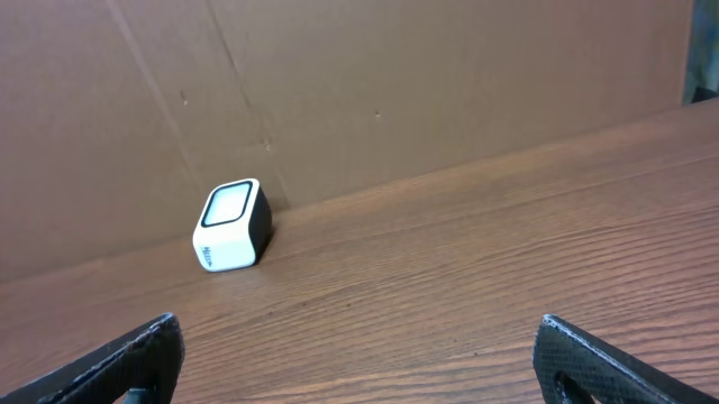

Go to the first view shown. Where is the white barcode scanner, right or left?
Left.
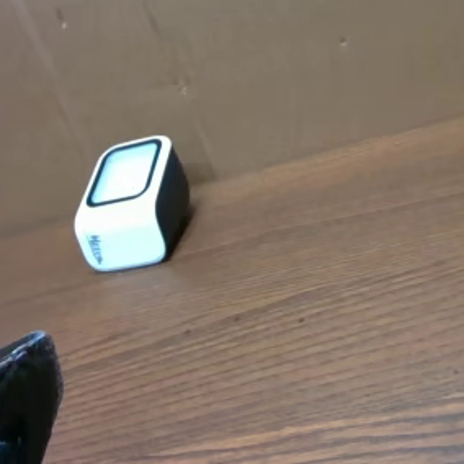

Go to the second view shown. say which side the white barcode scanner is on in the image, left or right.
Left.
